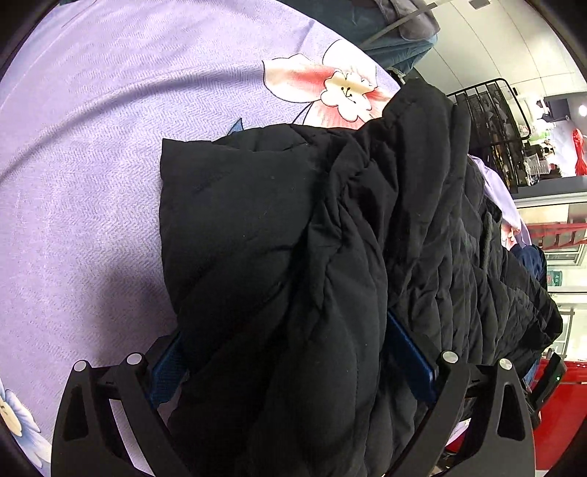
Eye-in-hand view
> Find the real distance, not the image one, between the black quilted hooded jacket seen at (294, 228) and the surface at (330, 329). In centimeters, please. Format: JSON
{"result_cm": 4.0}
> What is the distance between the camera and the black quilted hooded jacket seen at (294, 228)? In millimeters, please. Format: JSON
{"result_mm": 86}
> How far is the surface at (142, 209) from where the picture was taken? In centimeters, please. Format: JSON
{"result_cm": 8.7}
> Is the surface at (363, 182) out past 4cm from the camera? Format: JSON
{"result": true}
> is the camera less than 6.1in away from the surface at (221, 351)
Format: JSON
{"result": true}
